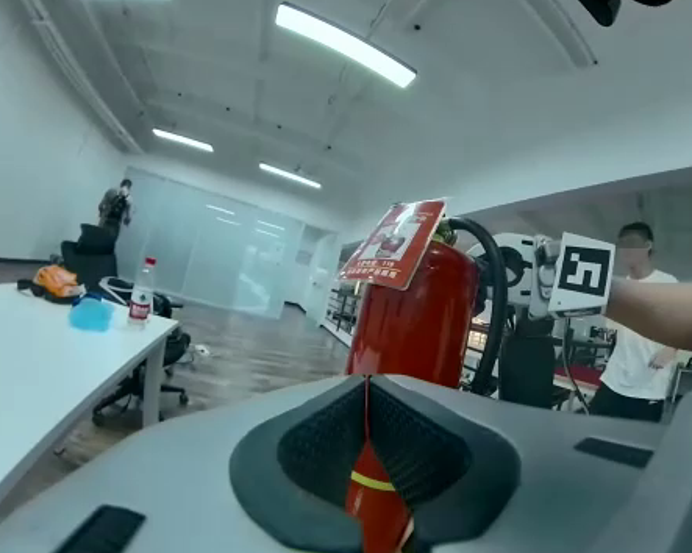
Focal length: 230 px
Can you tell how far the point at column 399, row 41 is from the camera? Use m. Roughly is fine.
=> 1.8
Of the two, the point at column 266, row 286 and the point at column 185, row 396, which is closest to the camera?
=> point at column 185, row 396
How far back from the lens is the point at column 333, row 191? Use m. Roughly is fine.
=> 5.4
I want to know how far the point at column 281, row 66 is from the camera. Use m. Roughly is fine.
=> 2.6
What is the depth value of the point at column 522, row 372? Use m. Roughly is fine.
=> 0.6
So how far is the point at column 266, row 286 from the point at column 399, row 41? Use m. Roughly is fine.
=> 4.9
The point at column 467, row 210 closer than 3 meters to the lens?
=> Yes
